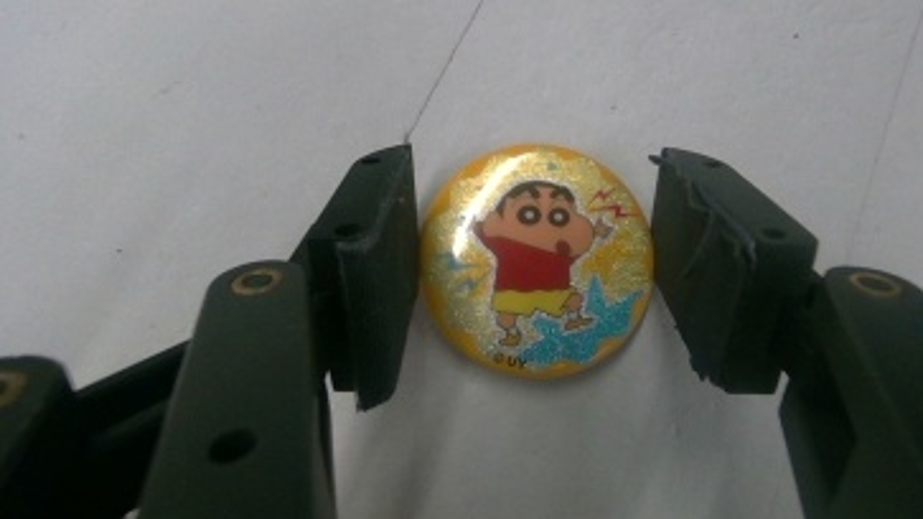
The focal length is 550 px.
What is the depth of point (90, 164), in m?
0.11
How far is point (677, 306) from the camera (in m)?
0.09
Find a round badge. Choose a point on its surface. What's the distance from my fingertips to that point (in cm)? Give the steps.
Where the fingertips would meet: at (523, 220), depth ~ 10.8 cm
Round badge: at (537, 237), depth ~ 9.3 cm
Ahead = object depth - fingertip depth = 9.3 - 10.8 = -1.5 cm
Right of the fingertips ~ 0.2 cm
Down from the fingertips ~ 0.4 cm
Distance = sqrt(ahead**2 + right**2 + down**2) = sqrt((-1.5)**2 + 0.2**2 + 0.4**2) = 1.6 cm
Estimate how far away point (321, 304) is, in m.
0.08
